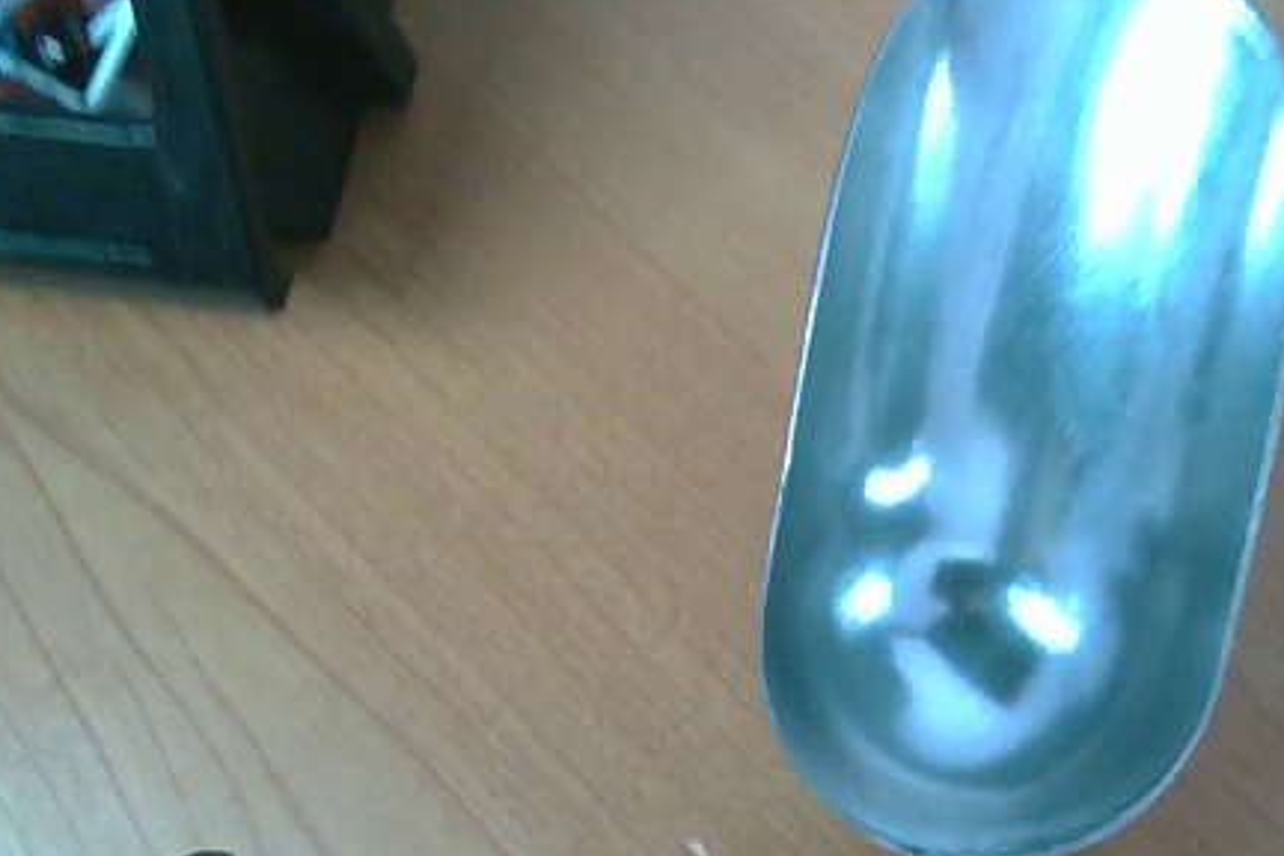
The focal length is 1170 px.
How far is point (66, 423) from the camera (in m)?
0.200
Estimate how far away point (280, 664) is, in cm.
18.5
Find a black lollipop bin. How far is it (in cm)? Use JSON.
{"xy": [108, 60], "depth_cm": 20.4}
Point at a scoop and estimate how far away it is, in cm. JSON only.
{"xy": [1059, 298], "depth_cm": 14.4}
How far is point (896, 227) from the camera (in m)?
0.139
